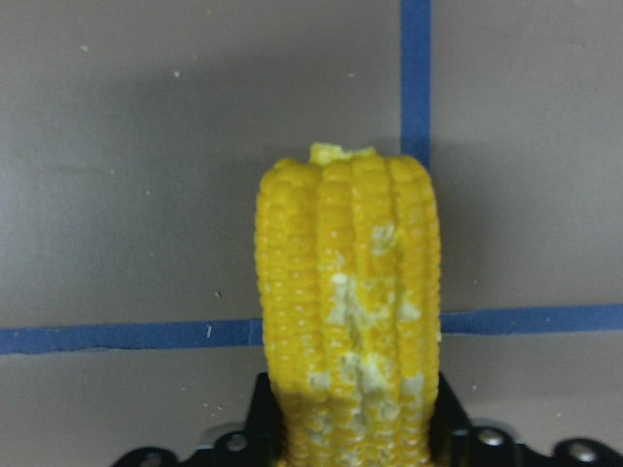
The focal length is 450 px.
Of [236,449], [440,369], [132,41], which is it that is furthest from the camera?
[440,369]

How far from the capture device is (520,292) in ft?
0.53

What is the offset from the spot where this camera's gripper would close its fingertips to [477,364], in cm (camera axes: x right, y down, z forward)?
(4.8, -1.0, 0.7)

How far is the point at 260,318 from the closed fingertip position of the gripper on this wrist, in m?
0.04

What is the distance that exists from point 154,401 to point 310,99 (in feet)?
0.40

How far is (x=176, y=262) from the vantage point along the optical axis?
0.518 ft

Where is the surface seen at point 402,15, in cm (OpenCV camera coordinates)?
(2.9, -7.2, 14.6)

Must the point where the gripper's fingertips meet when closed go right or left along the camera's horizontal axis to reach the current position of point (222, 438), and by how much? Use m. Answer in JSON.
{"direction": "left", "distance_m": 0.035}

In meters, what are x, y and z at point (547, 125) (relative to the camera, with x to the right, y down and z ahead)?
(0.079, -0.037, 0.153)

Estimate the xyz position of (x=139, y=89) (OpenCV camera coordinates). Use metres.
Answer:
(-0.057, -0.048, 0.148)

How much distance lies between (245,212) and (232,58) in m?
0.05

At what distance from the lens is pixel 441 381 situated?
14.4 centimetres

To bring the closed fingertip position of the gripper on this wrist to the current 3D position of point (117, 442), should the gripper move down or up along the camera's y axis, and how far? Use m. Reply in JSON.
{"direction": "down", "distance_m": 0.020}

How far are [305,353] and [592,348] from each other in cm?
11.6

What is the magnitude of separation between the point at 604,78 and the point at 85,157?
0.18 metres

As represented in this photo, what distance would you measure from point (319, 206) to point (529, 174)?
0.278ft

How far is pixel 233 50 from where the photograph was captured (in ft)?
0.48

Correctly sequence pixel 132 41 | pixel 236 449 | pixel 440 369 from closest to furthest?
pixel 236 449
pixel 132 41
pixel 440 369

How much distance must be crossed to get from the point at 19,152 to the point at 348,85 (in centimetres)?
11.2

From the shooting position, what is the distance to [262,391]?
0.14 metres

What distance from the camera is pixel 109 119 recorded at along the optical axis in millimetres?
150

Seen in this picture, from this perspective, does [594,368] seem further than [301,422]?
Yes

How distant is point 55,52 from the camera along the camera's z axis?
0.479 feet

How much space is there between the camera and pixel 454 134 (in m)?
0.15

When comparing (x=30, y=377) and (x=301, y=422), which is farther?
(x=30, y=377)

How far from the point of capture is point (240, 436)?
0.11 m
